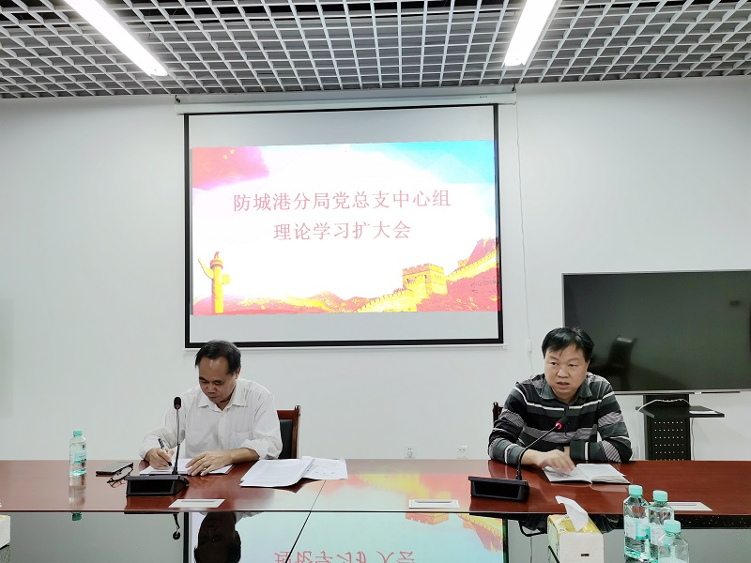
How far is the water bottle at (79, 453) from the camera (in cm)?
211.4
